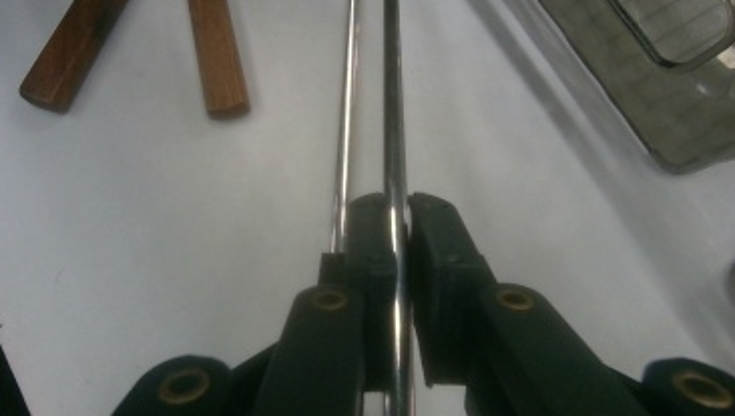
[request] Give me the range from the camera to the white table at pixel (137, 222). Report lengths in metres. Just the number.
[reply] 0.16
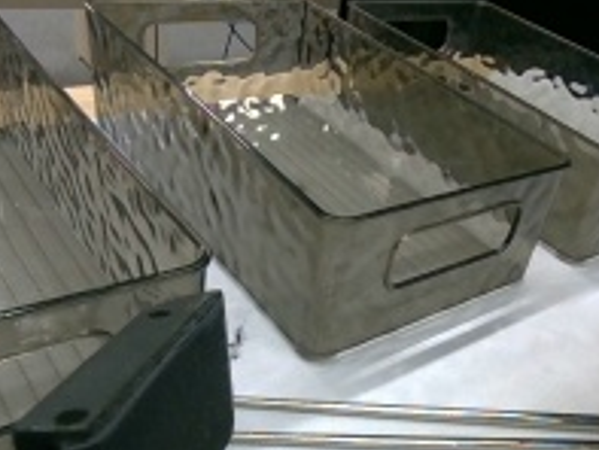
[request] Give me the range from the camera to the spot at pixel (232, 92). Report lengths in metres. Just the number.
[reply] 0.51
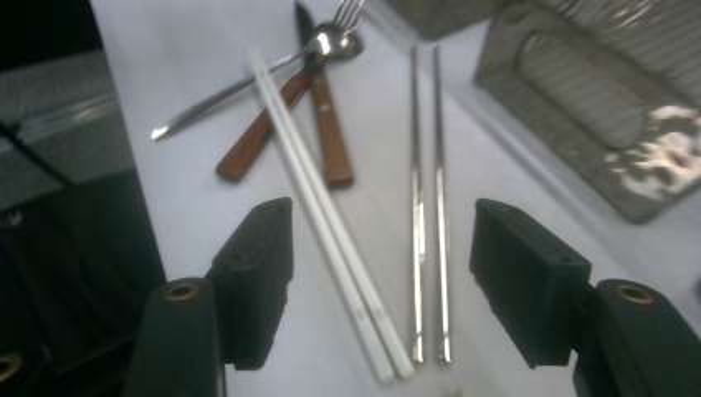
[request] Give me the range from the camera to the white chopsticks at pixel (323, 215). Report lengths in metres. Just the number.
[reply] 0.21
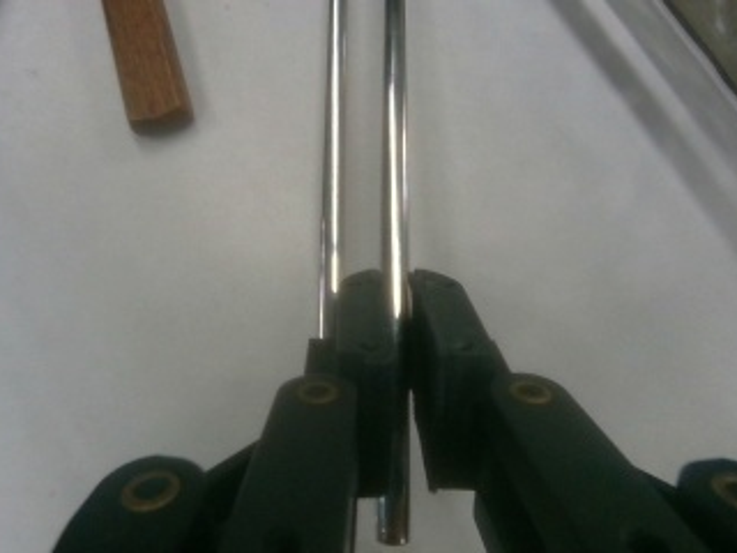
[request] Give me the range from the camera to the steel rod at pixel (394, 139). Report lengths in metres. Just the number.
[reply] 0.13
